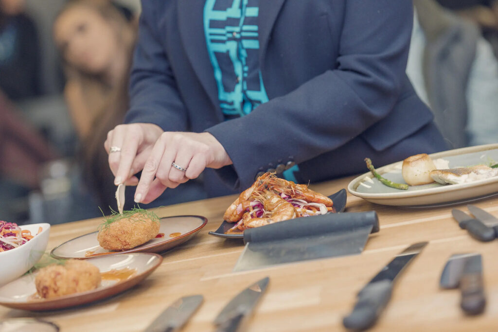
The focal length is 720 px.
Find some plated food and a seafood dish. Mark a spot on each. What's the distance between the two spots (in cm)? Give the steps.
Plated food: pixel (156, 244), depth ≈ 98.7 cm
Seafood dish: pixel (274, 203), depth ≈ 101.8 cm
Offset across the image ≈ 17.0 cm
Depth offset = 101.8 − 98.7 = 3.1 cm
Total distance = √(offset across the image² + depth offset²) = √(17.0² + 3.1²) = 17.3 cm
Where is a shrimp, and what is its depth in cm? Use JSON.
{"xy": [298, 191], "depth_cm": 104.4}
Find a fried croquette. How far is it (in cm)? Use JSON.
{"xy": [66, 278], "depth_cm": 84.5}
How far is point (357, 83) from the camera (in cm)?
121.0
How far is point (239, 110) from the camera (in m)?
1.38
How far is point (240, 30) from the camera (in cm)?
131.0
